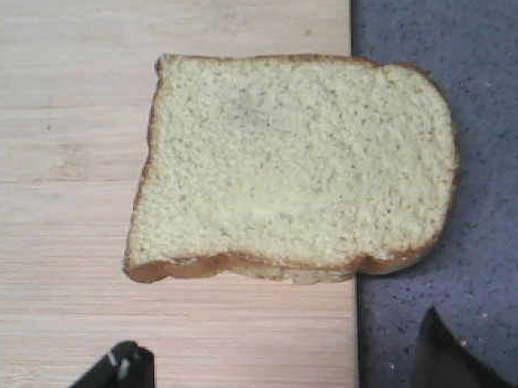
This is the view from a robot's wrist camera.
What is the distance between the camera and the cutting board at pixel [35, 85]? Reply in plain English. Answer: The cutting board at pixel [35, 85] appears at a camera distance of 11.9 inches.
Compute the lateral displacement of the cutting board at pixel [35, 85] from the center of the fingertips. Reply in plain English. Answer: For the fingers to line up with the cutting board at pixel [35, 85], the hand should shift 5.2 inches left.
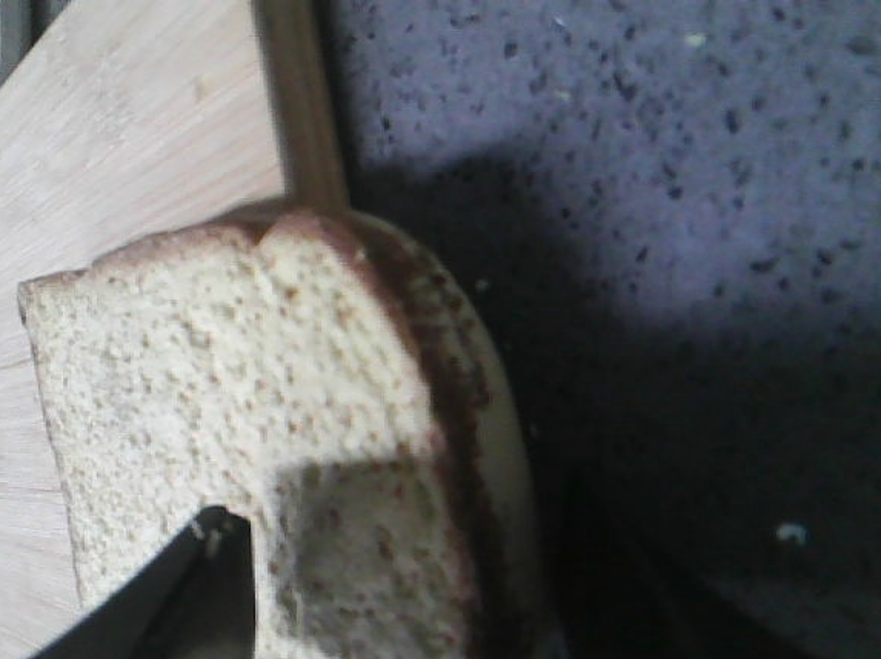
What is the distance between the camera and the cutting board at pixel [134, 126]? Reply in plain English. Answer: The cutting board at pixel [134, 126] appears at a camera distance of 7.2 inches.
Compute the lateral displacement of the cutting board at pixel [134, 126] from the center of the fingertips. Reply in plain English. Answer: For the fingers to line up with the cutting board at pixel [134, 126], the hand should shift 2.5 inches left.
